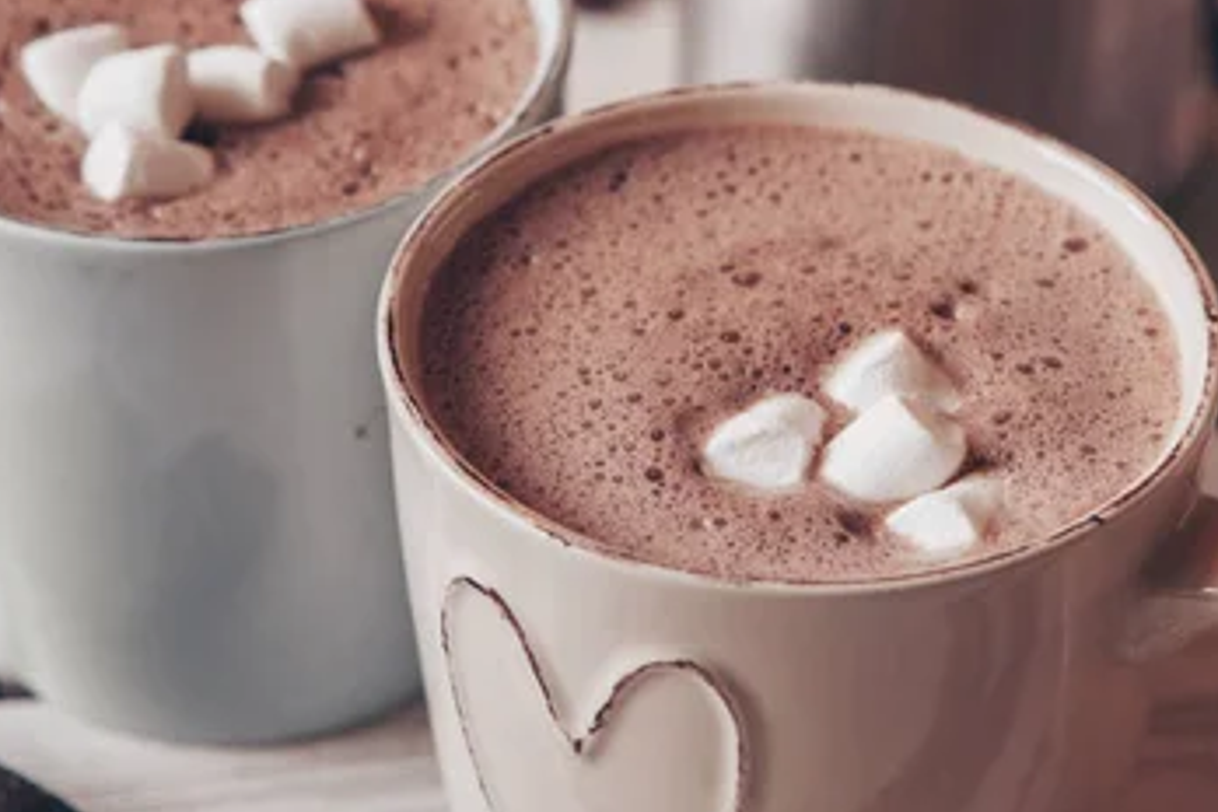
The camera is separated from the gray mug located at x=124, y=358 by 19.5 in.
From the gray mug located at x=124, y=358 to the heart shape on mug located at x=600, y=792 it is 3.2 in.
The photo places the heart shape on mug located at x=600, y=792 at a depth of 18.1 in.
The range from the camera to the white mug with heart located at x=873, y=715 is 17.6 in.
